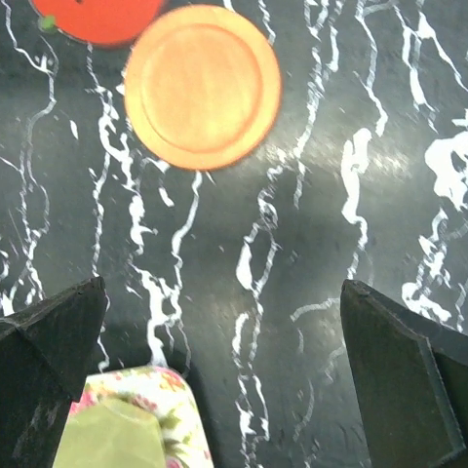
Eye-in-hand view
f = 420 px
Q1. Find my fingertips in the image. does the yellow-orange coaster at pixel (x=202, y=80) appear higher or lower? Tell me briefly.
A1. In the image, the yellow-orange coaster at pixel (x=202, y=80) appears higher than the fingertips.

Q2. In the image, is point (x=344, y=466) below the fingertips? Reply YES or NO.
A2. YES.

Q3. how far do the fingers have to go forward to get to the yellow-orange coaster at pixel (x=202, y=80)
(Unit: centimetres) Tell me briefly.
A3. 14 centimeters along the approach axis.

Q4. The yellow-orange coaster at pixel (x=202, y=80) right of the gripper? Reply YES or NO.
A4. NO

